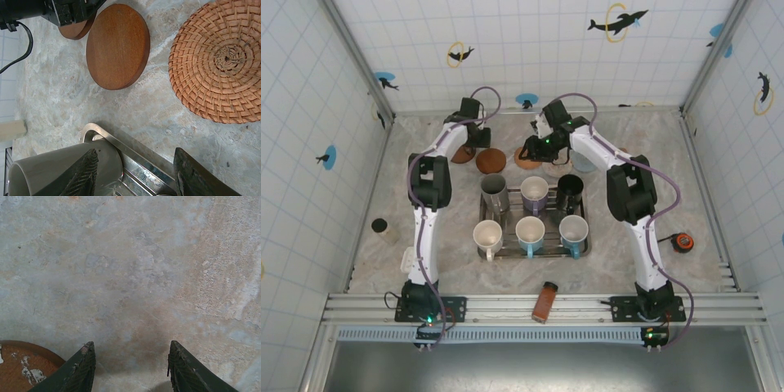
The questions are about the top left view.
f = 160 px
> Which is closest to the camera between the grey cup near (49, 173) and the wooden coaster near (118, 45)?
The grey cup
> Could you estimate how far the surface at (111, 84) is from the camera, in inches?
8.4 inches
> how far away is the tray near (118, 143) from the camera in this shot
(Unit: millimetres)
212 millimetres
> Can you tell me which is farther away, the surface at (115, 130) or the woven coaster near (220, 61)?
The surface at (115, 130)
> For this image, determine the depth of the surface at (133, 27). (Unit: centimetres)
18.5 centimetres
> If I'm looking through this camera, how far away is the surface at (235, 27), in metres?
0.128 metres
